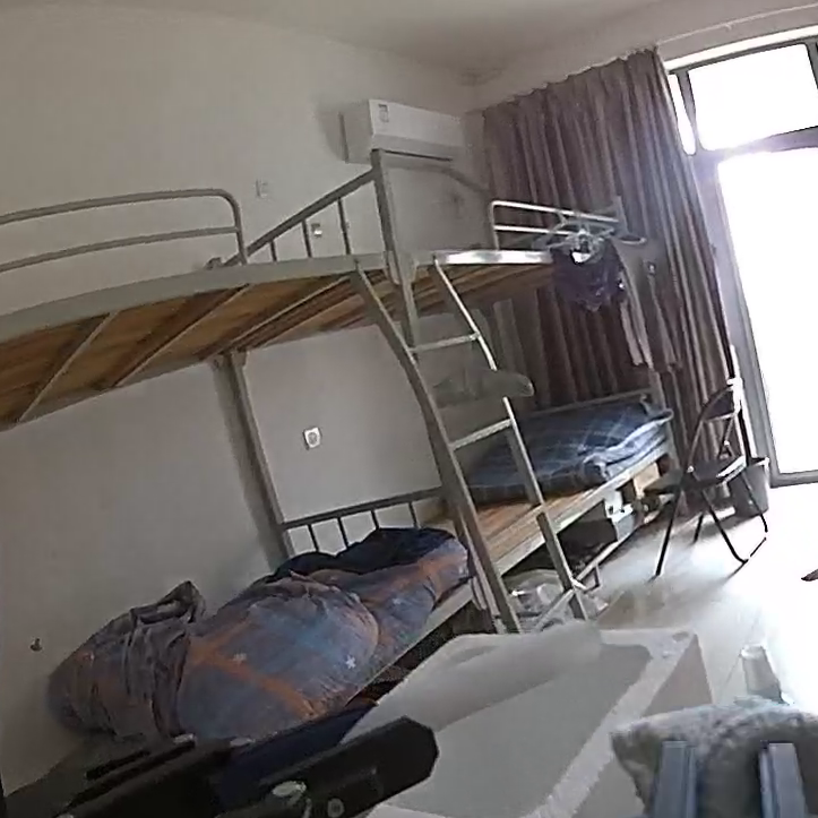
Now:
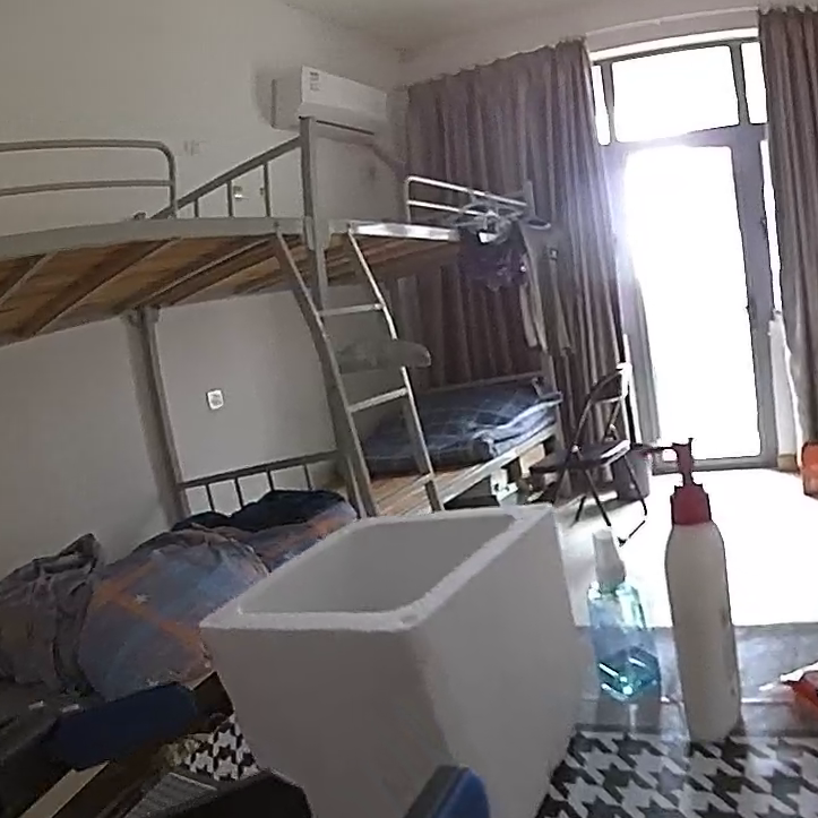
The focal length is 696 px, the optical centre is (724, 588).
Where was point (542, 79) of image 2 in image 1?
[619, 92]
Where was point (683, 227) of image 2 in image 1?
[781, 234]
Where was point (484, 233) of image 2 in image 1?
[578, 253]
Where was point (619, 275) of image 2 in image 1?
[720, 285]
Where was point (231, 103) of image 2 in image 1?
[297, 141]
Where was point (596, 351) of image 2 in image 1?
[704, 365]
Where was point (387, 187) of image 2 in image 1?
[472, 212]
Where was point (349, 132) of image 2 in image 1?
[424, 161]
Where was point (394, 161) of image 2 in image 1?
[476, 185]
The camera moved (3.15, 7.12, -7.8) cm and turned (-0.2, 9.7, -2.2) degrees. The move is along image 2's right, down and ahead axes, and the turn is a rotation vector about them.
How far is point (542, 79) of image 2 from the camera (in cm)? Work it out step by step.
Match in image 1: (619, 92)
Lens distortion: too large to triangulate
Depth by eye ≈ 300.9 cm
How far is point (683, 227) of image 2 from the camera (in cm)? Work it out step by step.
Match in image 1: (781, 234)
Lens distortion: too large to triangulate
Depth by eye ≈ 347.7 cm
